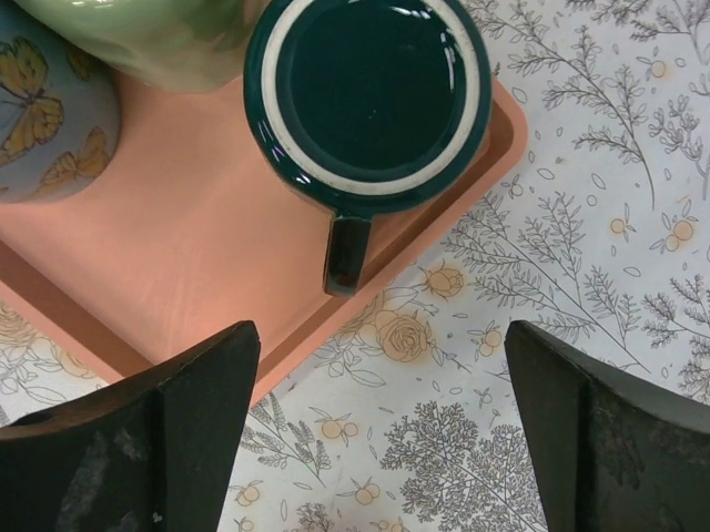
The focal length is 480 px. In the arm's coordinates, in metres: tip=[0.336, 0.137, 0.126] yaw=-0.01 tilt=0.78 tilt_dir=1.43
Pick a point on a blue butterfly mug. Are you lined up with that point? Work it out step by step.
Blue butterfly mug: pixel (14, 121)
Going straight down, the gripper lands at: (362, 293)
Offset right in the picture ≈ -0.115 m
Offset up in the picture ≈ 0.067 m
Picture right, in the arm's axes = (cos(yaw), sin(yaw)) = (cos(-0.01), sin(-0.01)) = (1.000, -0.010)
Picture up, in the arm's axes = (-sin(yaw), cos(yaw)) = (0.010, 1.000)
Move = offset right × picture right + offset up × picture up = -0.115 × (1.000, -0.010) + 0.067 × (0.010, 1.000) = (-0.114, 0.068) m
New position = tip + move = (0.336, 0.137) + (-0.114, 0.068) = (0.222, 0.205) m
Length of the move = √((-0.114)² + 0.068²) = 0.133 m
Lined up (within 0.02 m)? 0.133 ≥ 0.02, so no
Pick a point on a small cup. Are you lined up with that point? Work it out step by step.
Small cup: pixel (367, 82)
Going straight down, the gripper lands at: (362, 293)
Offset right in the picture ≈ -0.003 m
Offset up in the picture ≈ 0.078 m
Picture right, in the arm's axes = (cos(yaw), sin(yaw)) = (cos(-0.01), sin(-0.01)) = (1.000, -0.010)
Picture up, in the arm's axes = (-sin(yaw), cos(yaw)) = (0.010, 1.000)
Move = offset right × picture right + offset up × picture up = -0.003 × (1.000, -0.010) + 0.078 × (0.010, 1.000) = (-0.002, 0.078) m
New position = tip + move = (0.336, 0.137) + (-0.002, 0.078) = (0.334, 0.215) m
Length of the move = √((-0.002)² + 0.078²) = 0.078 m
Lined up (within 0.02 m)? 0.078 ≥ 0.02, so no
